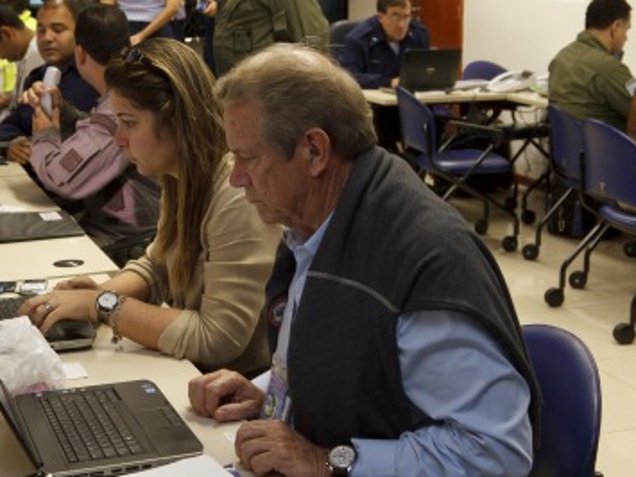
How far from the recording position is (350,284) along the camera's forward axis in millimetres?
1744

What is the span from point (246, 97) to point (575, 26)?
5.82 metres

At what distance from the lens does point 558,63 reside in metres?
6.12

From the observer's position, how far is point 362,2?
9547 millimetres

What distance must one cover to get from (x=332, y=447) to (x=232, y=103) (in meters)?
0.57

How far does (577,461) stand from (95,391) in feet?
2.77

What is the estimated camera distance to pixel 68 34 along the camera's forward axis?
5011mm

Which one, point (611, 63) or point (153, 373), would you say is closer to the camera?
point (153, 373)

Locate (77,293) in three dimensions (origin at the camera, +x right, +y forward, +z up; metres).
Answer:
(-0.50, 2.44, -0.11)

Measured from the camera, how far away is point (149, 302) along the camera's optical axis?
2.76 meters

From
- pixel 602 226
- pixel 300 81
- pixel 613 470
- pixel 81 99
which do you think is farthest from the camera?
pixel 602 226

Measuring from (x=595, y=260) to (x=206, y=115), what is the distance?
397cm

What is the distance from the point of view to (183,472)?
1719 mm

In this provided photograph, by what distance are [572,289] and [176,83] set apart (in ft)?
11.3

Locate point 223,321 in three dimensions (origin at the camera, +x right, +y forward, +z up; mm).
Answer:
(-190, 2349, -167)

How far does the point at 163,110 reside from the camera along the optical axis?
8.35ft

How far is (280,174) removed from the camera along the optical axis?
6.08 ft

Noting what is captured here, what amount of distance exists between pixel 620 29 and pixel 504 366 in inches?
188

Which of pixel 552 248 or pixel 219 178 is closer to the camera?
pixel 219 178

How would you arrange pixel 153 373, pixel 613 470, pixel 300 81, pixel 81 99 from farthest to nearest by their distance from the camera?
pixel 81 99, pixel 613 470, pixel 153 373, pixel 300 81

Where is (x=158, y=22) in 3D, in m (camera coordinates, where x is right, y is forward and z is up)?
(-1.08, 7.88, 1.46)

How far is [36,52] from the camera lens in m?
5.32

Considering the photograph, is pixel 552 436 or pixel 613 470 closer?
pixel 552 436
